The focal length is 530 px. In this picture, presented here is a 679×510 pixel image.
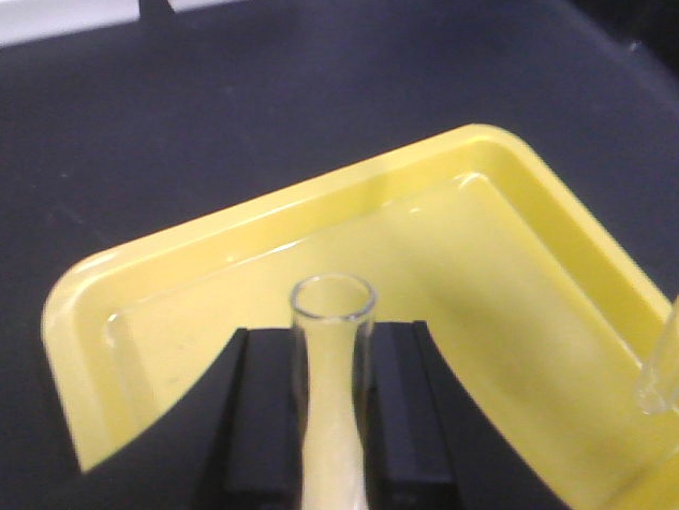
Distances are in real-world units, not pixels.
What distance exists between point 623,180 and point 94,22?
443 mm

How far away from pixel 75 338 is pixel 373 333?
0.705ft

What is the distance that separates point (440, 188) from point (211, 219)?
0.176m

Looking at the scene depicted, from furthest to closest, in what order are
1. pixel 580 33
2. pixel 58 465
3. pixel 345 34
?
pixel 580 33, pixel 345 34, pixel 58 465

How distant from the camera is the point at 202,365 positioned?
29.8 cm

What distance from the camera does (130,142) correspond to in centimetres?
36.9

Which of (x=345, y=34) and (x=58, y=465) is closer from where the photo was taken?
(x=58, y=465)

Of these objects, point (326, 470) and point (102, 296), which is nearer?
point (326, 470)

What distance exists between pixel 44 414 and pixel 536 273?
0.312 metres

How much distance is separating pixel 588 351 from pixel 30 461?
1.062 ft

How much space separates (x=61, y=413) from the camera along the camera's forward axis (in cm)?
27.1

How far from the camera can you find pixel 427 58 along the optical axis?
480 millimetres

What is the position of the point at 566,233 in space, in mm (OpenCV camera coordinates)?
(153, -15, 363)

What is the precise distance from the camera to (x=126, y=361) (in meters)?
0.290

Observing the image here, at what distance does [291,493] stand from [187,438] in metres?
0.016

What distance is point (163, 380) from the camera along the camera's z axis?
289mm

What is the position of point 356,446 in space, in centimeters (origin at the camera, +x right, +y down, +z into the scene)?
(0.3, 3.7, 10.4)

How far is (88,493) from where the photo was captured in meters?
0.061

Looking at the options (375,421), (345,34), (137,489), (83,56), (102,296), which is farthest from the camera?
(345,34)

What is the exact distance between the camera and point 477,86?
472 mm

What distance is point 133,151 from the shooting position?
365mm

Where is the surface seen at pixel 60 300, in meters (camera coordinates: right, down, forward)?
(-0.143, 0.023, 0.272)

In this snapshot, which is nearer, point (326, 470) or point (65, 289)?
point (326, 470)
